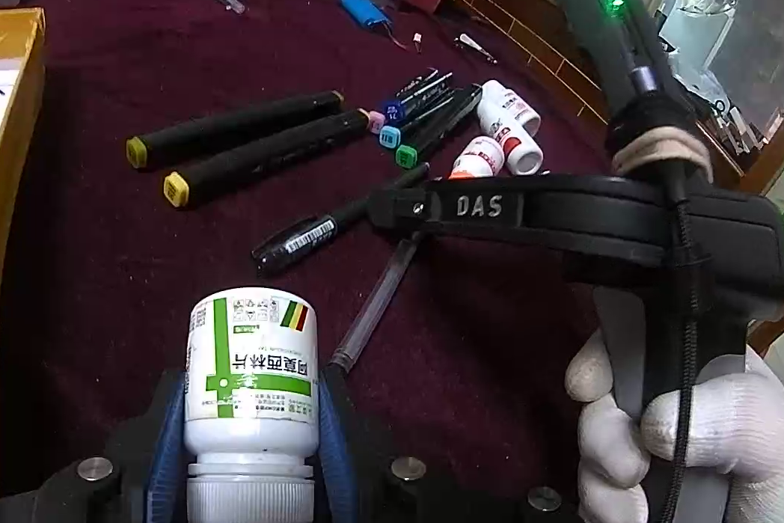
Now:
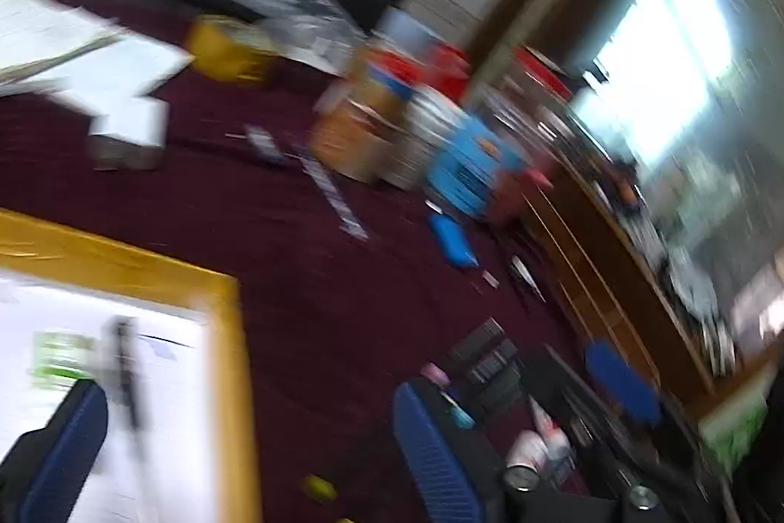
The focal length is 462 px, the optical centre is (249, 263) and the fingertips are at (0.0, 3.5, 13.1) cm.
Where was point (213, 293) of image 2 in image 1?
[30, 32]
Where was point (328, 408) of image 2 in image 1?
[176, 112]
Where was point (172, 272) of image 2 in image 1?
out of view
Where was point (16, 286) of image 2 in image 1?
out of view
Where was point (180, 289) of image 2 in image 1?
[8, 40]
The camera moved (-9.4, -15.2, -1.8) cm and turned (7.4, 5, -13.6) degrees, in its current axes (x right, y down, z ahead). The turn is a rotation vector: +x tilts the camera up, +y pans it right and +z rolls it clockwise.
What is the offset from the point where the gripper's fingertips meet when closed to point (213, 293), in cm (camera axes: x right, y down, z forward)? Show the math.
Same point in image 1: (30, 32)
Lens distortion: too large to triangulate
Depth by eye ≈ 24.8 cm
Right of the camera = (x - centre x) * depth / focal length = (213 - 249) * 24.8 / 462 = -1.9 cm
Down from the camera = (y - centre y) * depth / focal length = (293 - 263) * 24.8 / 462 = 1.6 cm
From the fingertips = (right, down, depth) - fingertips = (-1.9, 1.6, 24.8) - (0.0, 3.5, 13.1) = (-1.9, -1.9, 11.7) cm
If I closed now, would that point be between the fingertips? no
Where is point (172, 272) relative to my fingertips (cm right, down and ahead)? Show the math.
Same point in image 1: out of view, so can't triangulate
Depth by eye ≈ 24.3 cm
Right of the camera = (x - centre x) * depth / focal length = (172 - 249) * 24.3 / 462 = -4.1 cm
Down from the camera = (y - centre y) * depth / focal length = (272 - 263) * 24.3 / 462 = 0.5 cm
From the fingertips = (right, down, depth) - fingertips = (-4.1, 0.5, 24.3) - (0.0, 3.5, 13.1) = (-4.1, -3.0, 11.2) cm
If I closed now, would that point be between the fingertips? no
